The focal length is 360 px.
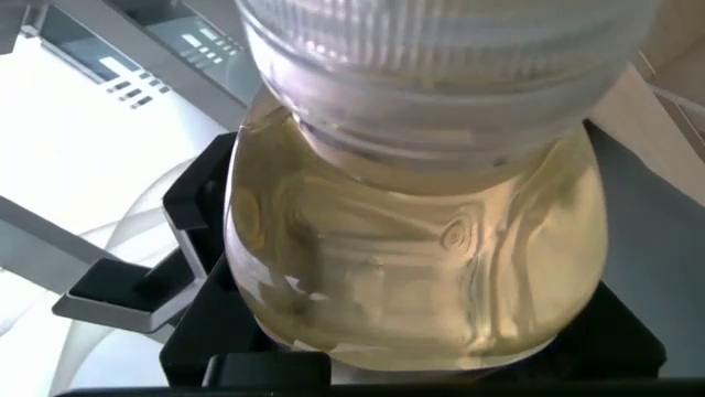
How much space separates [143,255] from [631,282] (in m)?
1.590

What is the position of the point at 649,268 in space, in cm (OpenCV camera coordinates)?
(102.3, 24.2, 121.8)

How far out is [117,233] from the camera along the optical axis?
3.382ft

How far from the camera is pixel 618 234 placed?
1383mm

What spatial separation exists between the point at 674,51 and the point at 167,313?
931 mm

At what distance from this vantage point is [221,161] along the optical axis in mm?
204

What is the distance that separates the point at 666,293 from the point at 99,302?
4.899 feet

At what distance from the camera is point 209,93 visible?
1324 mm

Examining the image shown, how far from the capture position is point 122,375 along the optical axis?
0.827m

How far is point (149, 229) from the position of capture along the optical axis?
105.9 centimetres

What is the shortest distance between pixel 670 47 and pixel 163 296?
3.019 ft

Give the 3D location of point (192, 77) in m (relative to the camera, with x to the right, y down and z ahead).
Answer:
(-0.578, -0.438, 1.300)

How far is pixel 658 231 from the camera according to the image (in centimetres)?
126.7

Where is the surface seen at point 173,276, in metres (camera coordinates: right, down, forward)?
(-0.121, 0.053, 0.244)

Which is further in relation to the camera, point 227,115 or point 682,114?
point 227,115

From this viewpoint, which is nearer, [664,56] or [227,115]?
[664,56]

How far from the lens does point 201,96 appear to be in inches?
52.18

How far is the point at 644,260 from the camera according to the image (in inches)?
49.03

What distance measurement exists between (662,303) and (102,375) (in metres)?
1.592

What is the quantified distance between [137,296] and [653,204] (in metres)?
1.689
